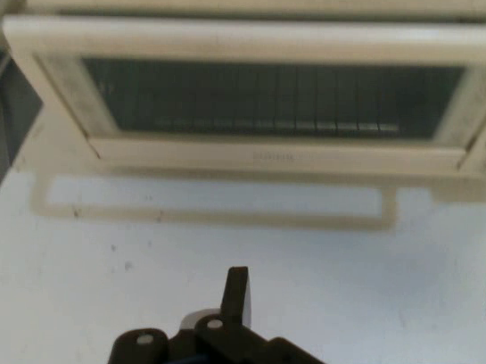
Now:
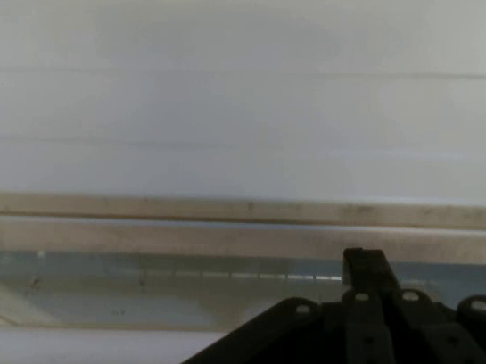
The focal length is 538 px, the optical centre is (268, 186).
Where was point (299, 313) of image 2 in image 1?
on the gripper
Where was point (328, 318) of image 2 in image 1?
on the gripper
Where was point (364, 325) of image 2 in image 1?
on the gripper
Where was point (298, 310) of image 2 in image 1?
on the gripper
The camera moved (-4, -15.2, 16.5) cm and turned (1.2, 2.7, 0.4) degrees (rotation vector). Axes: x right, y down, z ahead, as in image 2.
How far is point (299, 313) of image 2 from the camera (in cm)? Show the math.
Same point in image 1: it moves with the camera, so can't triangulate
Depth by eye: about 13.1 cm
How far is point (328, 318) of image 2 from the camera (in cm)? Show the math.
Same point in image 1: it moves with the camera, so can't triangulate
Depth by eye: about 13.4 cm
